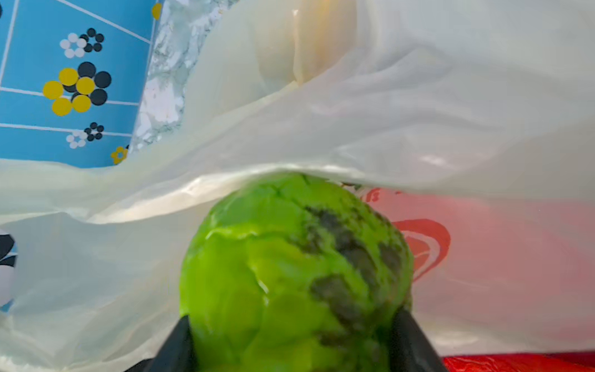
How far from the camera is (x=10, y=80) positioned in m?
0.52

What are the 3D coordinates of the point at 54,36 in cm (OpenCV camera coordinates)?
(-37.4, -21.6, 53.3)

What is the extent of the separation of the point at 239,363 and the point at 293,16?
8.97 inches

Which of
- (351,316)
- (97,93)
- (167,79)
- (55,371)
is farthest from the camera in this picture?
(97,93)

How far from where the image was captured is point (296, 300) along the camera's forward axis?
0.08m

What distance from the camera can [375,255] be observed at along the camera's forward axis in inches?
3.49

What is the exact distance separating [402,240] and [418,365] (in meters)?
0.03

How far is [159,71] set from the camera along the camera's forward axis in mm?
551

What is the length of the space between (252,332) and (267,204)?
0.03 meters

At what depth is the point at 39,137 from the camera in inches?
22.83

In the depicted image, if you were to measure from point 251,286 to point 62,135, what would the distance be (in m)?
0.66

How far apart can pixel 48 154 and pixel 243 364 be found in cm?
66.2

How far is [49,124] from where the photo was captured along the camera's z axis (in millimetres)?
582

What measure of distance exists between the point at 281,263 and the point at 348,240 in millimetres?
17

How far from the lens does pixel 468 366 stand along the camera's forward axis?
0.23m

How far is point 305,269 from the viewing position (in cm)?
8.0

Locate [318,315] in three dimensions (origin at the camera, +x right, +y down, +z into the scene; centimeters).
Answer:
(0.4, 2.3, 7.9)

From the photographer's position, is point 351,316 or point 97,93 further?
point 97,93

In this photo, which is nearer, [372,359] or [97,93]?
[372,359]

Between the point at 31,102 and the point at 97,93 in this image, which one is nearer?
the point at 31,102

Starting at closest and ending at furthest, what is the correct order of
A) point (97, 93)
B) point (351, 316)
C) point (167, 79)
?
point (351, 316) < point (167, 79) < point (97, 93)

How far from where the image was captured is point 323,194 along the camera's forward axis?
3.72 inches

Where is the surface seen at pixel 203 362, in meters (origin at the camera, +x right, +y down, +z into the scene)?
(-0.020, 0.034, 0.085)
